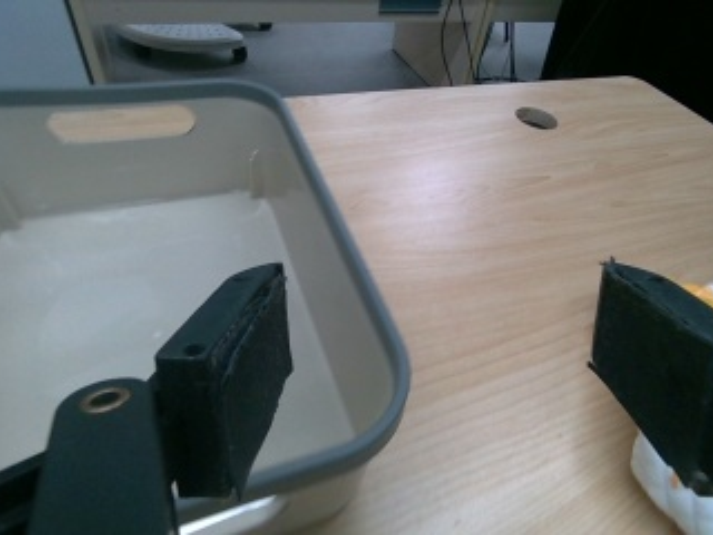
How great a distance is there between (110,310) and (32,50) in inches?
46.00

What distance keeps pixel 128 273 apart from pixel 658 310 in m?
0.312

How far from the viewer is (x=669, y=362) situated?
0.074m

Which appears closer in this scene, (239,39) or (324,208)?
(324,208)

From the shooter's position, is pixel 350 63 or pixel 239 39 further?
pixel 350 63

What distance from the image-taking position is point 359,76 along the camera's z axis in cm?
181.5

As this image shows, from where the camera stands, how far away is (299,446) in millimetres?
249

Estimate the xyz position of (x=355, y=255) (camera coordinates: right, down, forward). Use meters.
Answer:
(0.000, -0.006, 0.227)

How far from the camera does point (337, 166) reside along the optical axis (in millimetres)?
430

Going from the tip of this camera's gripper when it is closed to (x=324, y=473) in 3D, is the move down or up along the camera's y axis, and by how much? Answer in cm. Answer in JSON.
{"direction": "down", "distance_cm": 6.2}

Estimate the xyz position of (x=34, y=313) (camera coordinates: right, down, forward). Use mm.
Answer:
(-186, 27, 294)

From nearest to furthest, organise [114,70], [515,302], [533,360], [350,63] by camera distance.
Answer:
[533,360], [515,302], [114,70], [350,63]

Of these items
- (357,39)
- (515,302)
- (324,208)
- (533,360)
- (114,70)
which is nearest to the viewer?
(324,208)

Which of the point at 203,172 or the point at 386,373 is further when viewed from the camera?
the point at 203,172

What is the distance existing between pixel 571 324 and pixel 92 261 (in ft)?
1.054

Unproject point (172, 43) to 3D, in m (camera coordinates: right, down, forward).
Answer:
(-0.622, -0.763, 1.690)

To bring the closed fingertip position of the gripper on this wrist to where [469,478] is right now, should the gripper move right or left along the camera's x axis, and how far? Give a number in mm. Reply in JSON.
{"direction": "right", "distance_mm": 40}

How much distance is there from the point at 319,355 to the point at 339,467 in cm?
12.5

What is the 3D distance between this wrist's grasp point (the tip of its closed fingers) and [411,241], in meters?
0.258

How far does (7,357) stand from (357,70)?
5.854ft

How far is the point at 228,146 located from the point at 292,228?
8.9cm

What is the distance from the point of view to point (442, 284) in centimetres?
34.0

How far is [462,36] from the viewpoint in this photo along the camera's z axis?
162.8 cm

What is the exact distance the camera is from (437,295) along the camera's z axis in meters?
0.331

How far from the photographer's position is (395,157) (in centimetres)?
44.9

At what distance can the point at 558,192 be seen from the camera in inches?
17.16

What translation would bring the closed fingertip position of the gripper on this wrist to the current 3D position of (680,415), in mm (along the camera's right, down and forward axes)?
(33, 16, -41)
